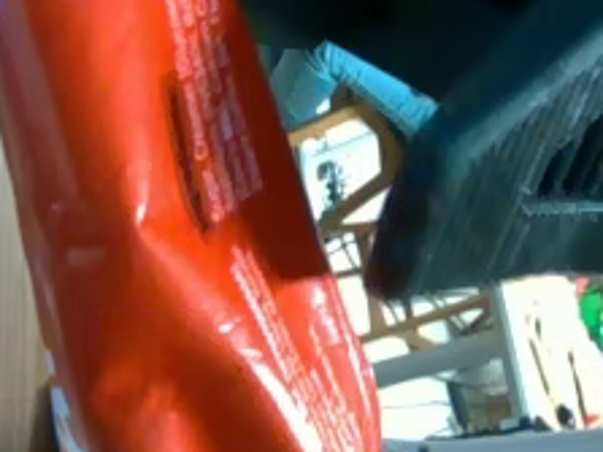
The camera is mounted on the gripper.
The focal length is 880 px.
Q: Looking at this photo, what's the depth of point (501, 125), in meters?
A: about 0.069 meters
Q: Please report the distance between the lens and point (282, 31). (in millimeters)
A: about 141 millimeters
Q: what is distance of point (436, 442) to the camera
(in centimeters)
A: about 42.2 centimeters
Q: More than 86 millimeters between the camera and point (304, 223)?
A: nope
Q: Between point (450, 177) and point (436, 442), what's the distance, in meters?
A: about 0.374 meters
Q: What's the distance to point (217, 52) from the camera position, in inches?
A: about 2.4 inches
